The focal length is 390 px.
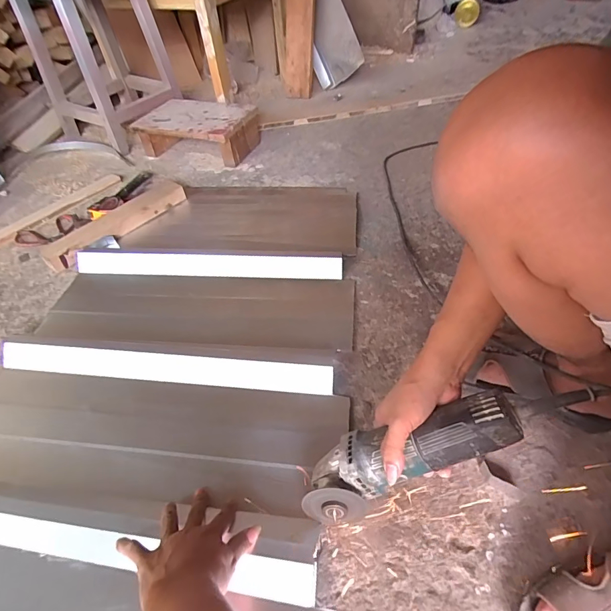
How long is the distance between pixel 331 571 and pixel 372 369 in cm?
28.6

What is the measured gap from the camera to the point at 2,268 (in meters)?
0.888

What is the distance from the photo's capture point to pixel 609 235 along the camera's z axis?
0.735ft

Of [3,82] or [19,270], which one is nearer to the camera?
[19,270]

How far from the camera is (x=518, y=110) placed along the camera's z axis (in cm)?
21.4

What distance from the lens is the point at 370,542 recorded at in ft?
1.503

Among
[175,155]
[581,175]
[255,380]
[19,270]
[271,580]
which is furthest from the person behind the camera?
[175,155]

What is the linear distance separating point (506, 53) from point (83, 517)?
2138 millimetres

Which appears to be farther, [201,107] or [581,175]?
[201,107]

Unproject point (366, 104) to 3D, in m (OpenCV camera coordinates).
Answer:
(0.215, -0.710, 1.364)

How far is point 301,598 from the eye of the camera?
1.371 feet

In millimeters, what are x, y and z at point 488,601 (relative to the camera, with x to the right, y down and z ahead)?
(198, 320, 416)

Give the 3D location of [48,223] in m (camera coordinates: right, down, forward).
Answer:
(-0.671, -0.214, 1.007)

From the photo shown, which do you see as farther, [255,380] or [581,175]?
[255,380]

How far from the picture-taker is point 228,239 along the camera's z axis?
911mm

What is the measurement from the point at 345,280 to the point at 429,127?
756 millimetres

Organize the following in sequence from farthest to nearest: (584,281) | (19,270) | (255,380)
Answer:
(19,270) > (255,380) > (584,281)

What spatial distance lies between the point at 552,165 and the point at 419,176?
34.66 inches

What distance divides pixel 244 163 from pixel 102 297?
0.612 meters

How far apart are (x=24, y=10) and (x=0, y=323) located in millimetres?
1082

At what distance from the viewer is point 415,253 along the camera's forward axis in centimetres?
82.3

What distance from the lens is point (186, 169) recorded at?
1182mm

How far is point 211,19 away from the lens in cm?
120.6
